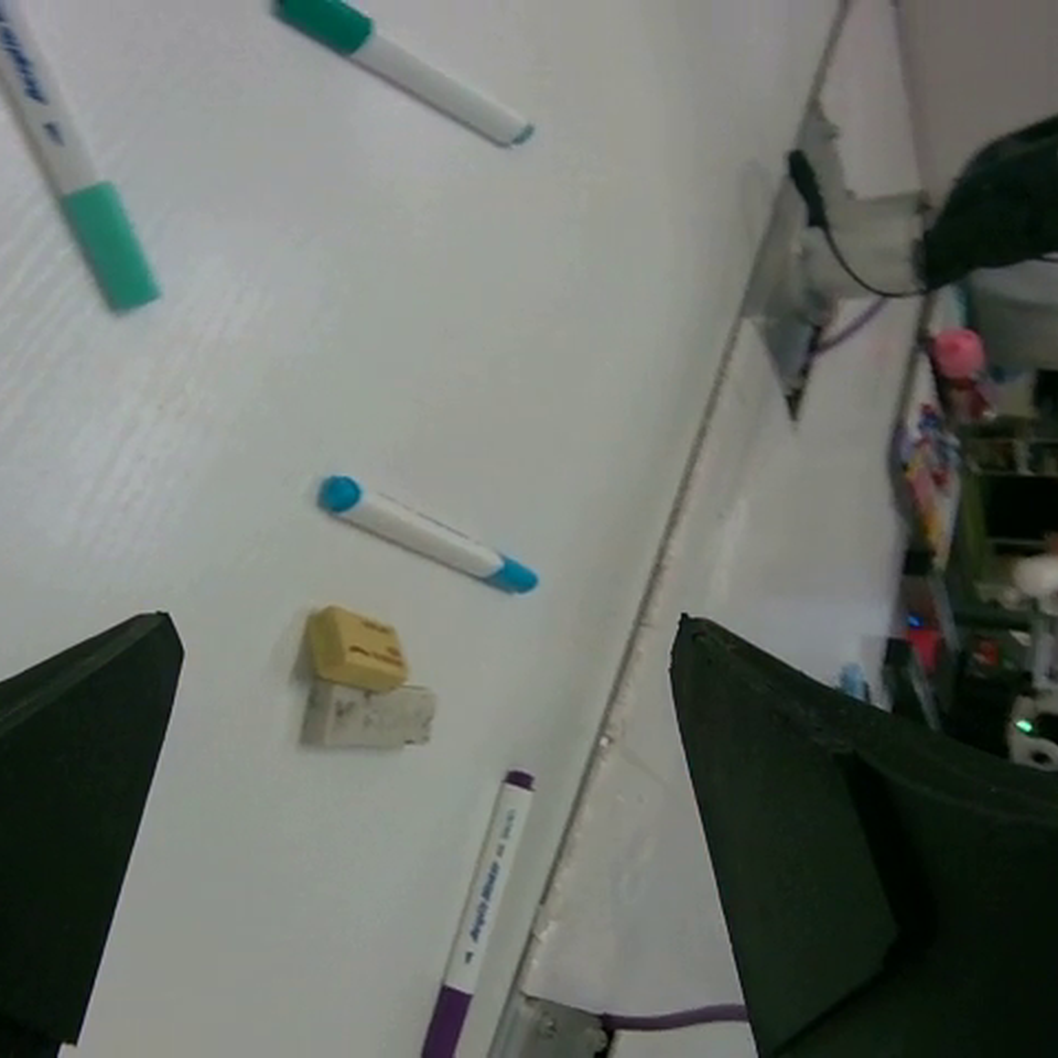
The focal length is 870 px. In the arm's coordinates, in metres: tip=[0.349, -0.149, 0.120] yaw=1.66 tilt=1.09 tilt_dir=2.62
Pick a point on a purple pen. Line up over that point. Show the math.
Purple pen: pixel (514, 803)
Going straight down, the gripper lands at: (103, 584)
Offset right in the picture ≈ 0.187 m
Offset up in the picture ≈ -0.114 m
Picture right, in the arm's axes = (cos(yaw), sin(yaw)) = (cos(1.66), sin(1.66)) = (-0.089, 0.996)
Picture up, in the arm's axes = (-sin(yaw), cos(yaw)) = (-0.996, -0.089)
Move = offset right × picture right + offset up × picture up = 0.187 × (-0.089, 0.996) + (-0.114) × (-0.996, -0.089) = (0.097, 0.196) m
Goal = tip + move = (0.349, -0.149) + (0.097, 0.196) = (0.446, 0.047) m
Distance to move = √(0.097² + 0.196²) = 0.219 m
Lined up before the move (within 0.02 m)? 0.219 ≥ 0.02, so no
